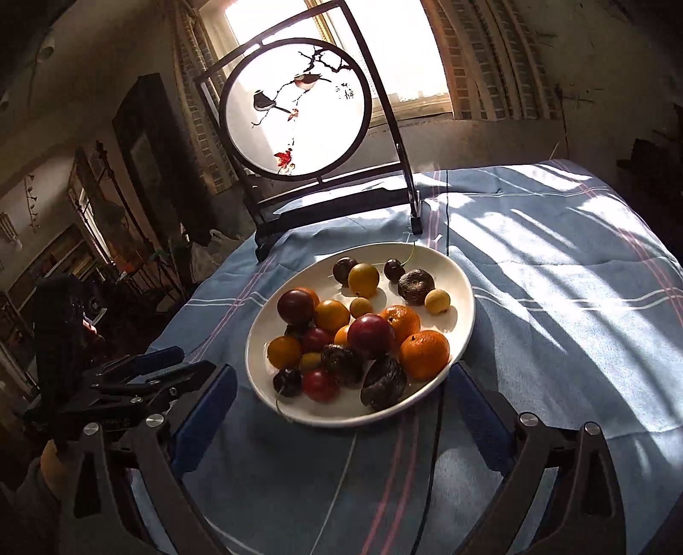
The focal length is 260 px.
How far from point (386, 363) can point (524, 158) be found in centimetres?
111.7

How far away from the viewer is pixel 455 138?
2.906ft

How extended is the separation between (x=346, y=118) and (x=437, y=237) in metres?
0.269

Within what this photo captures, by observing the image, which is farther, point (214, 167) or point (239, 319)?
point (214, 167)

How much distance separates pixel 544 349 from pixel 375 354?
0.163m

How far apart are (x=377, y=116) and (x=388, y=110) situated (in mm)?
736

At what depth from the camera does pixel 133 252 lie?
2.014m

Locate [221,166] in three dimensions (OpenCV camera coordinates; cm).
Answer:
(-60.0, -61.2, 109.3)

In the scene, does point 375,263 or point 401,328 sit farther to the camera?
point 375,263

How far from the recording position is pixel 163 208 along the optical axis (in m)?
1.429

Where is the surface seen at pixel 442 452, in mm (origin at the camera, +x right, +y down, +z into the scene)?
(72, 118, 156)

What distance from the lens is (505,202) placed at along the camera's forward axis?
406mm

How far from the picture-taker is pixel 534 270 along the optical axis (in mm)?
266

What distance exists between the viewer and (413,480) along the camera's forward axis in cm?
15.3

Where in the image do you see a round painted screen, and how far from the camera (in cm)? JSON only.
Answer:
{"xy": [295, 124], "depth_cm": 41.9}

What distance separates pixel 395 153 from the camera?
3.392ft

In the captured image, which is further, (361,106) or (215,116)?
(215,116)

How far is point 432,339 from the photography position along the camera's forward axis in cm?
19.7

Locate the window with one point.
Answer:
(402, 50)
